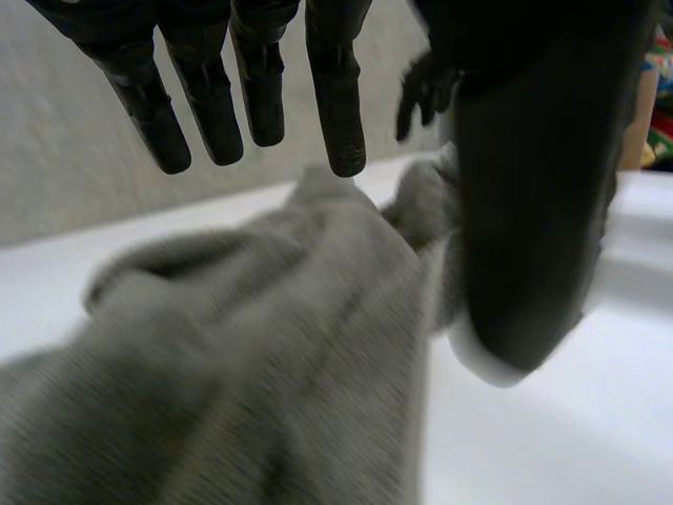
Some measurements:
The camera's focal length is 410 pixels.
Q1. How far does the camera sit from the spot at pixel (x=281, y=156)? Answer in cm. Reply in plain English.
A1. About 78.5 cm.

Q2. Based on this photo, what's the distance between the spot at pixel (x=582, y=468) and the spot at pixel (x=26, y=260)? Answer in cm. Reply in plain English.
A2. Roughly 62.3 cm.

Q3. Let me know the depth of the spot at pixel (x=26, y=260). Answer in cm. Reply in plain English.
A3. The camera is 52.3 cm from the spot at pixel (x=26, y=260).

